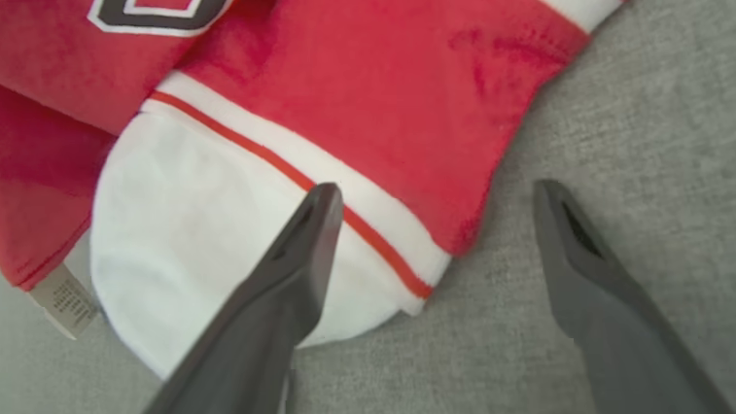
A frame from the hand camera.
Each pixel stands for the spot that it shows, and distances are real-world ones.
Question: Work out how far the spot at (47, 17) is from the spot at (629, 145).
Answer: Roughly 17.0 centimeters.

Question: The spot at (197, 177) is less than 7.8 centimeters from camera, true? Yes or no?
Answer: No.

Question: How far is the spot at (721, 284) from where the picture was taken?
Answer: Roughly 8.2 centimeters.

